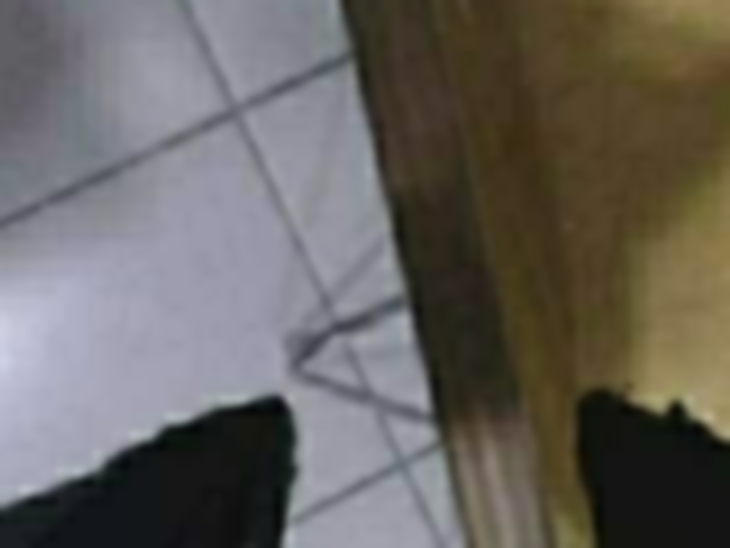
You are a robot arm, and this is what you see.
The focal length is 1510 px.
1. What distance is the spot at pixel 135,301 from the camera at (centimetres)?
92.4 cm
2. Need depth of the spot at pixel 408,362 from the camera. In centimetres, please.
97.9 cm
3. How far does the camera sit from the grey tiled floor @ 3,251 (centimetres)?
89.6 cm
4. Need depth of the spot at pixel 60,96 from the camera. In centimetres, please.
87.4 cm
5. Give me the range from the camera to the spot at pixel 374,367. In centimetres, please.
97.4 cm
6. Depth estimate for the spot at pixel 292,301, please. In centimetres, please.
94.6 cm
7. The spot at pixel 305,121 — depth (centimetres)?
91.0 cm
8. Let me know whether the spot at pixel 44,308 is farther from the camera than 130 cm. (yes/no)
No
